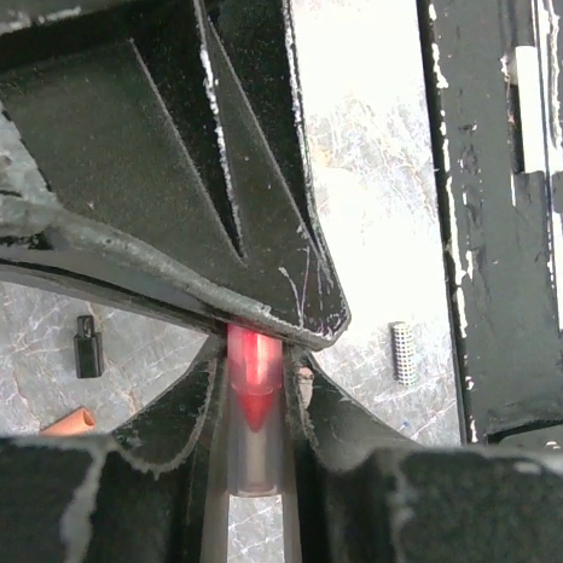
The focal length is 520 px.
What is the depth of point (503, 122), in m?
0.295
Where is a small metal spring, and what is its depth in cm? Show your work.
Location: (406, 372)
Opposite edges: (400, 323), (408, 384)
Span in pixels = √((408 - 400)² + (384 - 323)²) = 62 px
Physical span ≈ 3.8 cm
Depth = focal length · physical span / span in pixels = 520 · 3.8 / 62 = 31.9 cm
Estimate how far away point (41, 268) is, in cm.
8.0
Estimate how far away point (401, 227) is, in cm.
29.8
